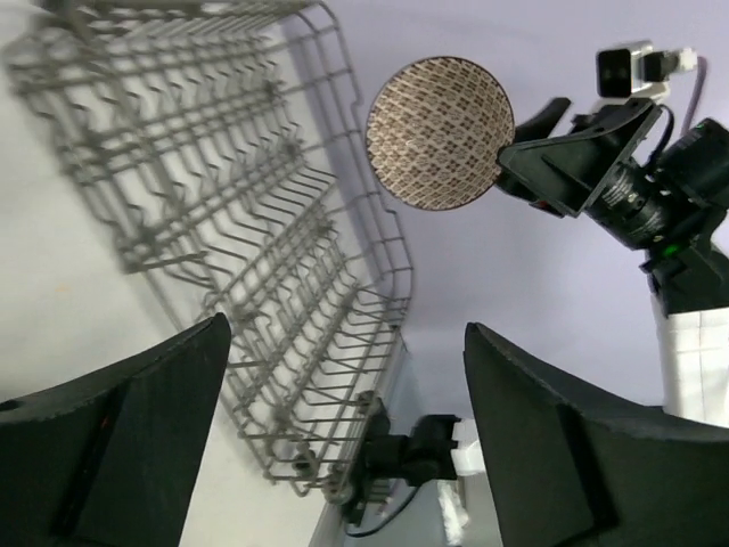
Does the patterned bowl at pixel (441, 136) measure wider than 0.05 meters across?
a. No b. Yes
b
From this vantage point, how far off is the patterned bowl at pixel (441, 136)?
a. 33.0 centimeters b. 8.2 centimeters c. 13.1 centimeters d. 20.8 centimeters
a
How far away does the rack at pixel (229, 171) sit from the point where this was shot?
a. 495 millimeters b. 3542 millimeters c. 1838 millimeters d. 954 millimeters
a
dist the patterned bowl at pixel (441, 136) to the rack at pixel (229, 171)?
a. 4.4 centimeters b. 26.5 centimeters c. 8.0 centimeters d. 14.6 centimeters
b
